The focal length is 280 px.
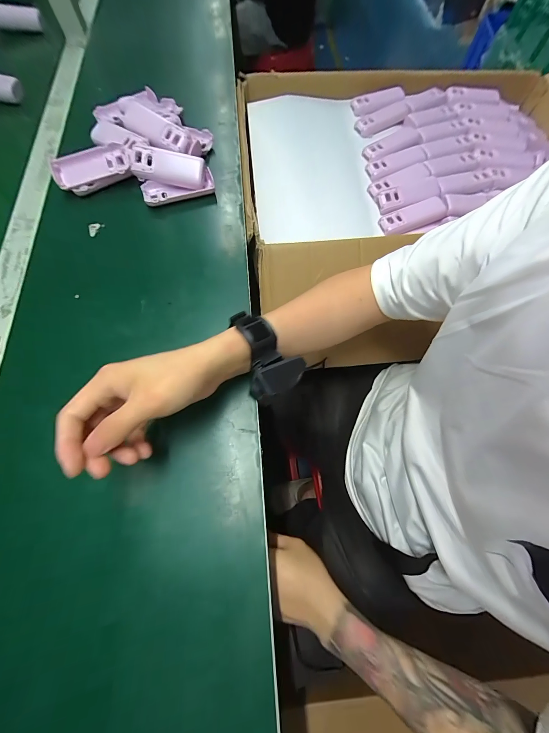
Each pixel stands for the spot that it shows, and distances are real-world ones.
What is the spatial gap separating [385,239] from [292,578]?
1.558 feet

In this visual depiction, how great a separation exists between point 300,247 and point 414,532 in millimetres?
402

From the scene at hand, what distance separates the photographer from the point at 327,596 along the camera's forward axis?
1.027ft

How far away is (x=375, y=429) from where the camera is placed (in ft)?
1.302

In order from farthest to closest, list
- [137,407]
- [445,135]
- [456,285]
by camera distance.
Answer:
[445,135]
[456,285]
[137,407]

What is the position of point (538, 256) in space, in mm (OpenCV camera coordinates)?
(190, -79, 204)

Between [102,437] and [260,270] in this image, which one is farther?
[260,270]

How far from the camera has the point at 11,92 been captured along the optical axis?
497 millimetres

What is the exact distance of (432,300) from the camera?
303mm

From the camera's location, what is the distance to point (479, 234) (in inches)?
10.06

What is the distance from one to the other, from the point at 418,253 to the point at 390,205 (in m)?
0.246

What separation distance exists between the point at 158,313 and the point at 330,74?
61.2cm

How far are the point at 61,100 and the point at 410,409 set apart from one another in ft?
2.488

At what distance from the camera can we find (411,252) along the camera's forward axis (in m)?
0.311

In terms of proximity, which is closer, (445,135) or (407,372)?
(407,372)

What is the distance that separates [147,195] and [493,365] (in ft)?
1.636

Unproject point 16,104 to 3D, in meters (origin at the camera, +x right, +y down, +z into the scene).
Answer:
(-0.458, -0.465, 0.502)

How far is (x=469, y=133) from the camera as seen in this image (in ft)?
1.760

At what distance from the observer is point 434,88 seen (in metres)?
0.580

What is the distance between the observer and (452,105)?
56.9 cm

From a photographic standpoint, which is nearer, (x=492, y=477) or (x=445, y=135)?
(x=492, y=477)

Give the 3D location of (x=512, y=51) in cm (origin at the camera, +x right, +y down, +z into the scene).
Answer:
(96.9, -128.1, 115.3)

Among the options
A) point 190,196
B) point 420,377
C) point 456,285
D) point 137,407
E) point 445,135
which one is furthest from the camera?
point 445,135
